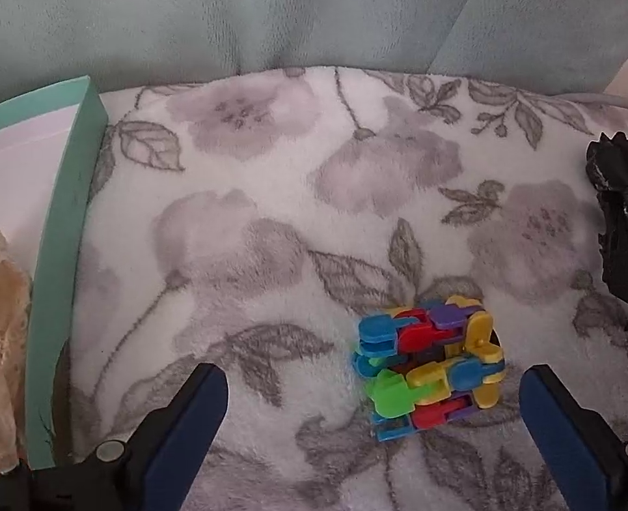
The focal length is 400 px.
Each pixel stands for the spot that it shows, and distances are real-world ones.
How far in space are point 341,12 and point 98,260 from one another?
15.8 centimetres

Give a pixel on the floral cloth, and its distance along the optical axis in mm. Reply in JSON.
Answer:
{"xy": [268, 268], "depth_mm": 152}

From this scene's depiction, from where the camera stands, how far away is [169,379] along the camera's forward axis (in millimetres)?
133

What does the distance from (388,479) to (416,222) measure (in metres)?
0.100

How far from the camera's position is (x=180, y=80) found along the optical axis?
0.660 ft

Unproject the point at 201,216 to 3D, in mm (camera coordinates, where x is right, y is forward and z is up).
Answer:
(-48, 164, 16)

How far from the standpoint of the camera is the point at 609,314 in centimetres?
13.9

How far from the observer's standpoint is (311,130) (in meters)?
0.184

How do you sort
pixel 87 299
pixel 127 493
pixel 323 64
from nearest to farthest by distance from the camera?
1. pixel 127 493
2. pixel 87 299
3. pixel 323 64

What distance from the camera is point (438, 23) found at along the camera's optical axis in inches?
6.78

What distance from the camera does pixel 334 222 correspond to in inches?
6.33

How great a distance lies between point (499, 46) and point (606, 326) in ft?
0.503

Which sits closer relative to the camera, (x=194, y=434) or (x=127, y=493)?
(x=127, y=493)

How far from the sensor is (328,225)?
161 millimetres

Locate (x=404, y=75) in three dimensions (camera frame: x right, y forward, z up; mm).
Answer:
(46, 197, 97)

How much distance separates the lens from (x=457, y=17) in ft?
0.552

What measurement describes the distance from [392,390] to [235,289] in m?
0.073

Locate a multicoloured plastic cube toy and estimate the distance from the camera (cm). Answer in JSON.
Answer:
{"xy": [427, 369], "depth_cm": 10.3}

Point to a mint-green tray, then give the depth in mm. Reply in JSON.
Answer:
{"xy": [75, 203], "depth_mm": 154}
